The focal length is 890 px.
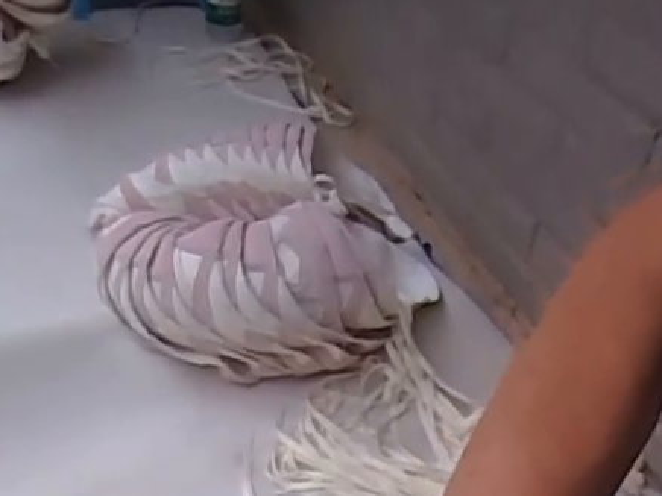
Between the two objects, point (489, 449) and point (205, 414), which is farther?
point (205, 414)

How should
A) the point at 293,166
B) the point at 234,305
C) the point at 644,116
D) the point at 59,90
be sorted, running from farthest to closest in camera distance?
the point at 59,90
the point at 293,166
the point at 234,305
the point at 644,116

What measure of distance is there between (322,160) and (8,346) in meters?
0.472

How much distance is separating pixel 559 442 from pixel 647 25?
0.562 metres

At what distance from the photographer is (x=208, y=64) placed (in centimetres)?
154.5

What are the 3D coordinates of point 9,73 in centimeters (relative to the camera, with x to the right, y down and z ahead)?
(-50.0, -27.2, 142.6)

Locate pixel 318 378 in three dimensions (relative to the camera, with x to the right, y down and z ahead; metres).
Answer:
(-0.014, 0.144, 0.978)

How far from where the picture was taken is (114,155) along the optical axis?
1.505 meters

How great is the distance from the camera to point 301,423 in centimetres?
94.6

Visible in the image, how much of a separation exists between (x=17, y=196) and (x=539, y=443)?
3.886 feet

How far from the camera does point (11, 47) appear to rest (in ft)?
4.513

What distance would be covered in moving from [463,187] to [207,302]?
1.763 ft

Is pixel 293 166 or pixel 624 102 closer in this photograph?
pixel 624 102

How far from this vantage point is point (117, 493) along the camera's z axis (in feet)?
2.883

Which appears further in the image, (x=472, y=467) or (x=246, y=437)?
(x=246, y=437)

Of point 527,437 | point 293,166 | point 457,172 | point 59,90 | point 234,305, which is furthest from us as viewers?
point 59,90

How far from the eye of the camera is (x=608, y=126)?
0.847 m

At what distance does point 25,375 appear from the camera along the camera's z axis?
943 millimetres

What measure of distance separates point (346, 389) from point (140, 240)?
0.277m

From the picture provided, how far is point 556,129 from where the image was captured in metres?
0.971

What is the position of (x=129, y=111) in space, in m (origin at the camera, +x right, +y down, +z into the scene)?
(-0.333, -0.227, 1.505)

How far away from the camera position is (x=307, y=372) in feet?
3.195

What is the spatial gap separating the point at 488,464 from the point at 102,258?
2.348 ft
